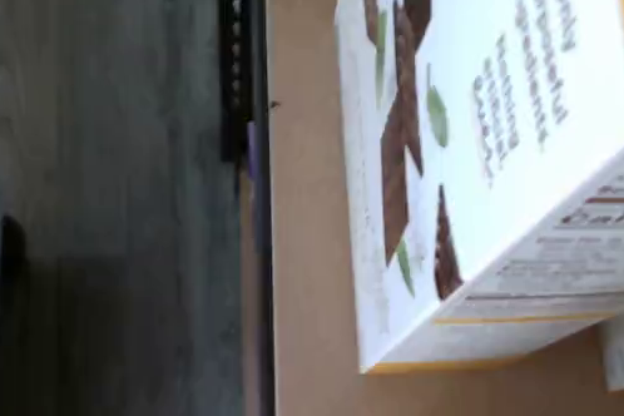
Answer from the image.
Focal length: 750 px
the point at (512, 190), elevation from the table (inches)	6
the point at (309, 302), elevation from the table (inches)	0
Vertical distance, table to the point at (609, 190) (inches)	7
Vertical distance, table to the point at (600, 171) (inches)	7
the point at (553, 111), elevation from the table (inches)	7
